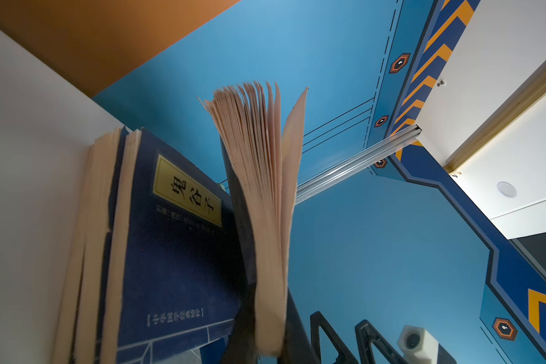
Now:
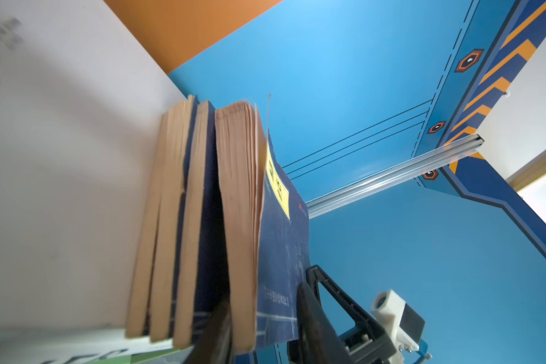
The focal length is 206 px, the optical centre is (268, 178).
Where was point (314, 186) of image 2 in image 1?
hidden
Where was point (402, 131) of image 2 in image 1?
[352, 126]
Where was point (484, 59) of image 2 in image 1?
[412, 61]
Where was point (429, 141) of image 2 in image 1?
[377, 134]
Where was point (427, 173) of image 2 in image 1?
[378, 162]
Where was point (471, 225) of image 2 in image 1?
[414, 205]
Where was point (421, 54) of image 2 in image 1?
[358, 58]
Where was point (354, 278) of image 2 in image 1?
[321, 265]
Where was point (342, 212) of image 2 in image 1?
[307, 205]
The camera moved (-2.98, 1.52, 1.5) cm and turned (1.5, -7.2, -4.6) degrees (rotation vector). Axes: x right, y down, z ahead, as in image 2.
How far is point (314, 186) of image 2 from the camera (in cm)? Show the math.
In image 1: hidden, so can't triangulate
Estimated depth ≈ 65.8 cm
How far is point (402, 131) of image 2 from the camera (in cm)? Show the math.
In image 1: (352, 126)
Lens distortion: small
Without the rotation = (352, 126) rotated by (-1.5, 7.2, 4.6) degrees = (387, 137)
Shift in x = 387 − 402 = -15 px
Pixels from centre = 387 − 268 = 119 px
Depth = (focal length × move right − pixels from centre × move ahead) ÷ shift = (206 × (-2.98) − 119 × 1.5) ÷ (-15) = (-613.88 − 178.5) ÷ (-15) = -792.38 ÷ (-15) = 52.8 cm
